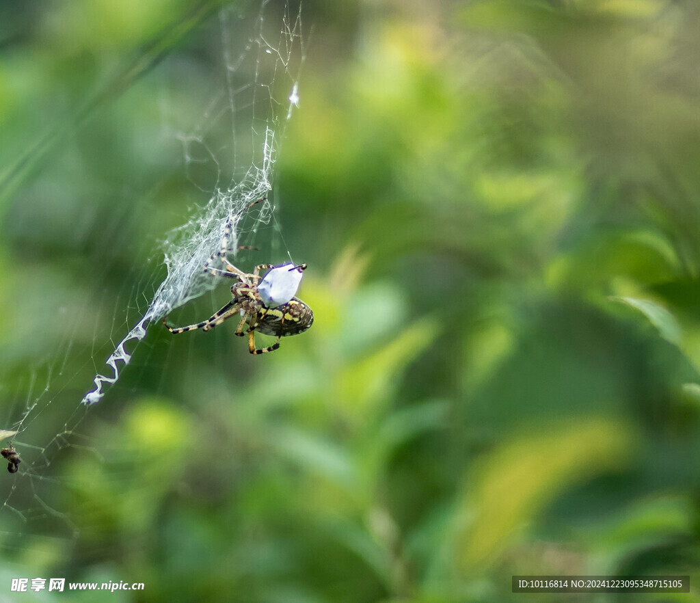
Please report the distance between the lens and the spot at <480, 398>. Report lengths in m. About 0.355 meters.
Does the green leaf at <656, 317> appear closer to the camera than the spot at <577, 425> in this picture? Yes.
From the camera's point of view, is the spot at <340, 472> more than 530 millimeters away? No.
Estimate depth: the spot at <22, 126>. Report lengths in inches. About 14.5 inches.
